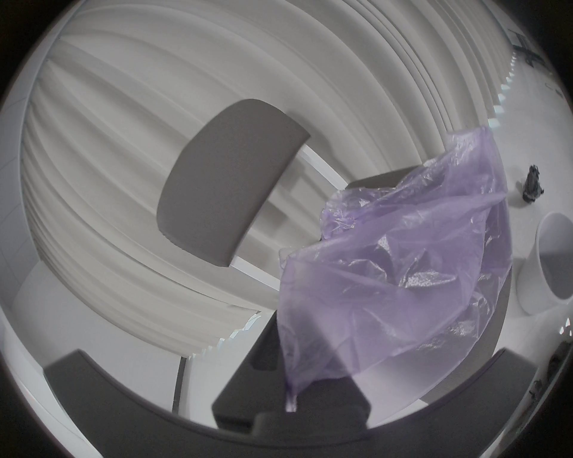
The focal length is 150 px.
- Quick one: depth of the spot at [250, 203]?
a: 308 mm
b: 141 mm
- a: 308 mm
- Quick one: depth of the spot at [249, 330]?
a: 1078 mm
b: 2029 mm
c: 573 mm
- a: 1078 mm
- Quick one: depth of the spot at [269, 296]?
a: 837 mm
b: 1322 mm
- a: 837 mm
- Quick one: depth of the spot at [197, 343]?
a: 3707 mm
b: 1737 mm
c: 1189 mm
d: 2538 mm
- c: 1189 mm
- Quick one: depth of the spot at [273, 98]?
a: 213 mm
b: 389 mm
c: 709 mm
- b: 389 mm
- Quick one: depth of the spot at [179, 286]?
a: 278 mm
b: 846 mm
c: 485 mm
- b: 846 mm
